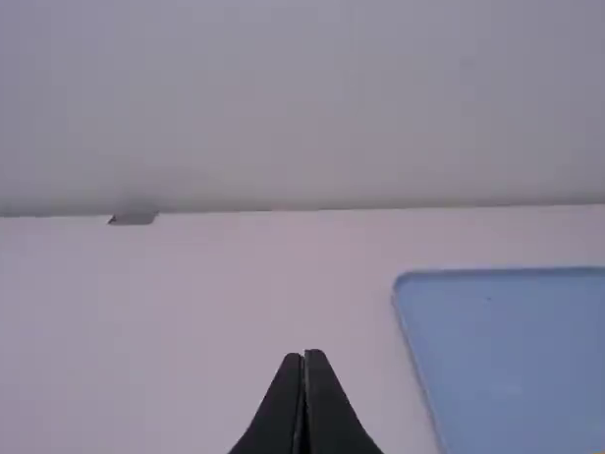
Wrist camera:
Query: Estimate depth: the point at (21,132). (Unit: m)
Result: About 0.547 meters.
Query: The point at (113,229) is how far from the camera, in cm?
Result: About 54.7 centimeters.
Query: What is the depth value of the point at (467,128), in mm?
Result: About 557 millimeters.
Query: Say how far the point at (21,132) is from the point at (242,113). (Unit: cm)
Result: About 31.8 centimeters.
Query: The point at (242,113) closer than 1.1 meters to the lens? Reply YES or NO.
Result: YES.
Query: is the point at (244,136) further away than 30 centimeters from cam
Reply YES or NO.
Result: YES.
